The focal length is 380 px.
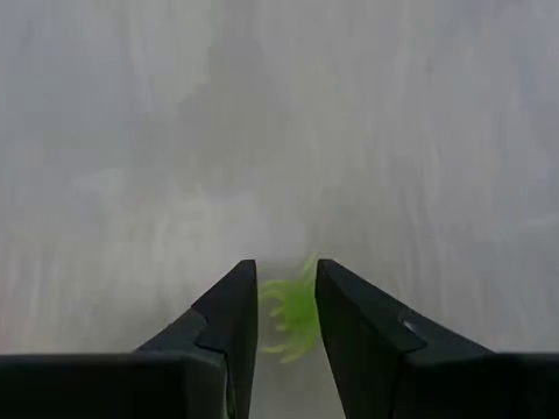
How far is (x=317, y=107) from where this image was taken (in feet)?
0.446

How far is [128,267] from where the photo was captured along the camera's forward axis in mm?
121

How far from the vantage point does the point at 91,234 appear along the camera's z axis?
125mm

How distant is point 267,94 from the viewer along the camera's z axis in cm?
13.8

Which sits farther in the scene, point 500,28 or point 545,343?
point 500,28

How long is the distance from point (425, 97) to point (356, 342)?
3.77 inches

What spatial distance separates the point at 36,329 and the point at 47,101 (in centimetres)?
8.7

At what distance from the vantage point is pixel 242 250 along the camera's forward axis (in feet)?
0.398

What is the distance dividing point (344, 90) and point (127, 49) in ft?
0.288

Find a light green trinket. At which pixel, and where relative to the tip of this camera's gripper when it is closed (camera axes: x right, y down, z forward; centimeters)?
[285,326], offset (0.0, 1.5, 0.4)

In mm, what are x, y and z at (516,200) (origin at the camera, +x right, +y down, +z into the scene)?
(74, -3, 123)

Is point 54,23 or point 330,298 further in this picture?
point 54,23

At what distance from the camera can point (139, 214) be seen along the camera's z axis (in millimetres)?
127

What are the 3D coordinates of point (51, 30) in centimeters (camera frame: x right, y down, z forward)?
(-9.7, -7.6, 15.3)

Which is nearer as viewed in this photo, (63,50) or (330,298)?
(330,298)

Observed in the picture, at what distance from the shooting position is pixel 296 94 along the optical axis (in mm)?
138

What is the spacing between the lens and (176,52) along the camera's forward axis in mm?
146

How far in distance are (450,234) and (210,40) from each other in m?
0.113
